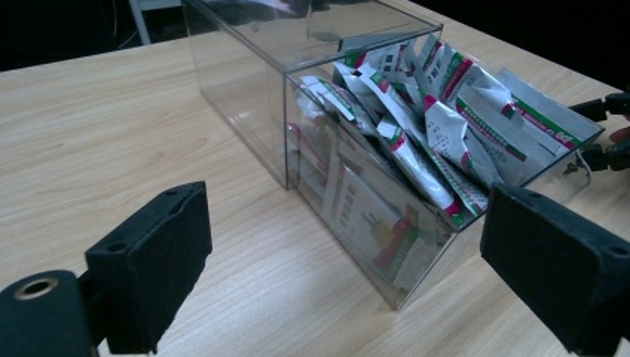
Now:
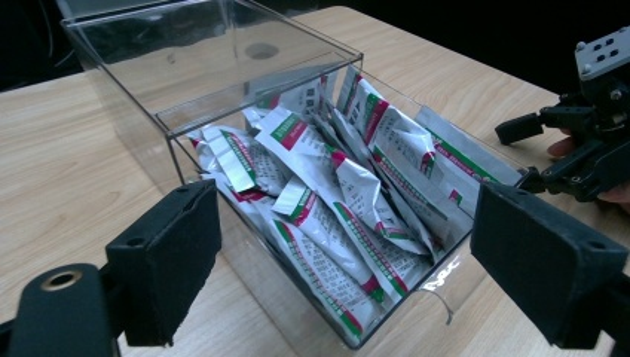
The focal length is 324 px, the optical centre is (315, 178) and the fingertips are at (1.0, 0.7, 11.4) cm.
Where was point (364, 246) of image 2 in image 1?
[448, 177]
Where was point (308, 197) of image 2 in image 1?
[400, 131]
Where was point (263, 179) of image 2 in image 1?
[358, 118]
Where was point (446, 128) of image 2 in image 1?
[523, 88]
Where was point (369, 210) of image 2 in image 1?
[456, 144]
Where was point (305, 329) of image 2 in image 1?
[393, 240]
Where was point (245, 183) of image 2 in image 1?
[347, 116]
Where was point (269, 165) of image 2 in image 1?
[359, 111]
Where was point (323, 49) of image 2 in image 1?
[404, 20]
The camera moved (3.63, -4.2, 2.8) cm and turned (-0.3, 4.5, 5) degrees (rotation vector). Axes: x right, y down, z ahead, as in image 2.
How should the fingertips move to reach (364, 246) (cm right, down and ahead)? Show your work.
Same point in image 1: (448, 177)
Lens distortion: small
Corrected for the turn = (448, 177) rotated by (0.3, -4.5, -5) degrees = (419, 165)
Disparity in y = 165 - 246 = -81 px
Pixels from centre = 165 - 178 = -13 px
Depth = (focal length * move down - pixels from centre * move ahead) / disparity = (324 * (-4.2) - (-13) * 2.8) / (-81) = (-1360.8 - (-36.4)) / (-81) = -1324.4 / (-81) = 16.4 cm
Right of the camera = (x - centre x) * depth / focal length = (364 - 315) * 16.4 / 324 = 2.5 cm
Down from the camera = (y - centre y) * depth / focal length = (246 - 178) * 16.4 / 324 = 3.4 cm
Offset = (right, down, depth) - fingertips = (2.5, 3.4, 16.4) - (1.0, 0.7, 11.4) = (1.5, 2.7, 5.0) cm
If I closed now, would that point be between the fingertips? no
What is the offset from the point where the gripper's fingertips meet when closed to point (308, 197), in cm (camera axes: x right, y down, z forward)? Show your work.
Same point in image 1: (400, 131)
Lens distortion: small
Corrected for the turn = (400, 131) rotated by (0.3, -4.5, -5) degrees = (369, 124)
Disparity in y = 124 - 197 = -73 px
Pixels from centre = 124 - 178 = -54 px
Depth = (focal length * move down - pixels from centre * move ahead) / disparity = (324 * (-4.2) - (-54) * 2.8) / (-73) = (-1360.8 - (-151.2)) / (-73) = -1209.6 / (-73) = 16.6 cm
Right of the camera = (x - centre x) * depth / focal length = (308 - 315) * 16.6 / 324 = -0.4 cm
Down from the camera = (y - centre y) * depth / focal length = (197 - 178) * 16.6 / 324 = 1.0 cm
Offset = (right, down, depth) - fingertips = (-0.4, 1.0, 16.6) - (1.0, 0.7, 11.4) = (-1.4, 0.3, 5.2) cm
If I closed now, would that point be between the fingertips? no
